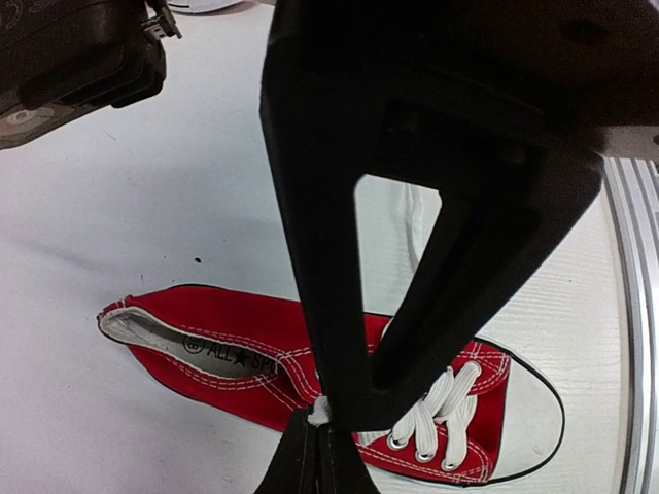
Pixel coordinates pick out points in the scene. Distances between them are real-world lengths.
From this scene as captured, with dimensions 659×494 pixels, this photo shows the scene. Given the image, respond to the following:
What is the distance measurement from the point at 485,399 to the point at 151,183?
0.267 meters

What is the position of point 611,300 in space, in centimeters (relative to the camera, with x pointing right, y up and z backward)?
(23.4, -4.8, -21.3)

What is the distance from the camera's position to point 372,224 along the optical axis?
23.7cm

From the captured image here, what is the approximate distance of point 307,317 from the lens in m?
0.063

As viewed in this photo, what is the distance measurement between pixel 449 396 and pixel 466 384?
11 millimetres

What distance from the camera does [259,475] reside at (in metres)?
0.168

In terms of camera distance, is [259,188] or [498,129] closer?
[498,129]

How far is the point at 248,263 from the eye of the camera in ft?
0.735

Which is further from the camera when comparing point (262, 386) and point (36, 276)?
point (36, 276)

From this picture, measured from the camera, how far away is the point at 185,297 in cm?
16.6

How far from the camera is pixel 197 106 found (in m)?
0.286

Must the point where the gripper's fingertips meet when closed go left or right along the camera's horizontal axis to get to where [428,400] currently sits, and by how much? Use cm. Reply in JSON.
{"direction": "right", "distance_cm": 5.0}

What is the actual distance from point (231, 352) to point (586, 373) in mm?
239

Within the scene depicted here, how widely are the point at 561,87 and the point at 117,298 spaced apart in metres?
0.253

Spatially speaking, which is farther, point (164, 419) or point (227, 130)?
point (227, 130)

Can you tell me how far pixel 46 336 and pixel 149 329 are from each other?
5.44 inches

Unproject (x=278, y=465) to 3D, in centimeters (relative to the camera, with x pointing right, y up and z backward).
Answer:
(-0.9, -4.7, -6.3)

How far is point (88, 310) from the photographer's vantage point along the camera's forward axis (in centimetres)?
20.7

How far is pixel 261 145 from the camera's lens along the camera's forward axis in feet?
0.871

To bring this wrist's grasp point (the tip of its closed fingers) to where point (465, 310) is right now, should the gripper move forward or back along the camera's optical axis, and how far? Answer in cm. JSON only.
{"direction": "back", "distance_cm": 2.7}

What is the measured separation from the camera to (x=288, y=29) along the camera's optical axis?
40 mm

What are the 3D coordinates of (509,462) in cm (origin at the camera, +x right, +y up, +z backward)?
(9.3, -11.0, -13.2)

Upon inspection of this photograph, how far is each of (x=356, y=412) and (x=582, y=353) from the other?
0.724 ft

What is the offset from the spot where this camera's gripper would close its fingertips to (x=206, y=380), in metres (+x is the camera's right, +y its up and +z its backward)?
(-0.048, -0.007, -0.041)

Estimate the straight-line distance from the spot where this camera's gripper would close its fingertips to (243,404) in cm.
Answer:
5.4

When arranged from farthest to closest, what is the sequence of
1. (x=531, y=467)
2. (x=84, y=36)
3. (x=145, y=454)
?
1. (x=145, y=454)
2. (x=531, y=467)
3. (x=84, y=36)

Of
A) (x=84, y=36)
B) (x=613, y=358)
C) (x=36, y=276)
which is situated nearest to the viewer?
(x=84, y=36)
